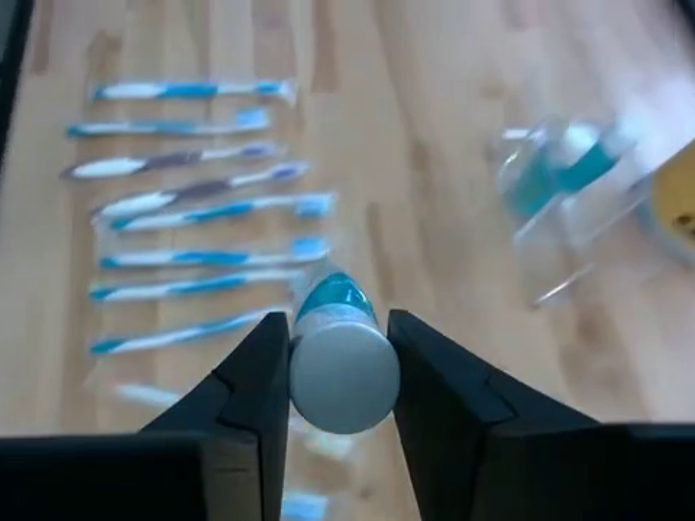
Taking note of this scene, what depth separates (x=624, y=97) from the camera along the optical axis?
513 mm

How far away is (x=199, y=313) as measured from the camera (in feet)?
1.179

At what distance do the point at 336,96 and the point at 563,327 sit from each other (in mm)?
294

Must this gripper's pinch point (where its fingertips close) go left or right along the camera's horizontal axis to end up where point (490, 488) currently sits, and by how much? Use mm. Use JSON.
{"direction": "right", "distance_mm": 19}

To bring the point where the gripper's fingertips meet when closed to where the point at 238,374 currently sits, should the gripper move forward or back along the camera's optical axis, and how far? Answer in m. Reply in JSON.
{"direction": "back", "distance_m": 0.037}

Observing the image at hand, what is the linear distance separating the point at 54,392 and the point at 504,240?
0.380m

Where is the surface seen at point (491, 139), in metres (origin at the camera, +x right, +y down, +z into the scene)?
(0.138, -0.117, 0.469)

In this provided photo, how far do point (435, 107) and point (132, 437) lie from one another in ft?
1.586

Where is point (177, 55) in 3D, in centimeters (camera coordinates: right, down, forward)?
(-17.3, -20.9, 46.3)

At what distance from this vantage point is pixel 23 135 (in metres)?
0.401

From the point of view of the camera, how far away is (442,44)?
1.689 ft

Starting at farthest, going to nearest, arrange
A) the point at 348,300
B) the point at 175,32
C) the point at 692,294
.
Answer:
the point at 175,32, the point at 692,294, the point at 348,300

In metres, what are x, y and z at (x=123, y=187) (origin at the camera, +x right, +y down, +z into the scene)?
(-0.195, -0.064, 0.392)

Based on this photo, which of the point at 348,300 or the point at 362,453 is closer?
the point at 348,300

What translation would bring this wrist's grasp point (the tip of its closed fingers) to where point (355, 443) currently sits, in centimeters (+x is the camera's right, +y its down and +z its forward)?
(0.5, 11.3, 23.0)

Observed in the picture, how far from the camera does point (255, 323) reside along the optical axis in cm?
36.2

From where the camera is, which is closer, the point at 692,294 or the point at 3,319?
the point at 3,319

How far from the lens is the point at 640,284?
426 mm

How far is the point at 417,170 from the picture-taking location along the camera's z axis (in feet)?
1.457

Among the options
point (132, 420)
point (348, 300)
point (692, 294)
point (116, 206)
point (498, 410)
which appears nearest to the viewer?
point (498, 410)

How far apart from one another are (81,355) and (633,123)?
0.553 m

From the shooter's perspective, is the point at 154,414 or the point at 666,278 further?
the point at 666,278

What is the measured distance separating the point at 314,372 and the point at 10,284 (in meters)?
0.367

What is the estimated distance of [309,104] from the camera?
0.458 meters

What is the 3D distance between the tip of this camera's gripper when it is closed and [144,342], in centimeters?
28.2

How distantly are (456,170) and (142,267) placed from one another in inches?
11.51

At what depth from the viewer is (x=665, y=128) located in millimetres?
502
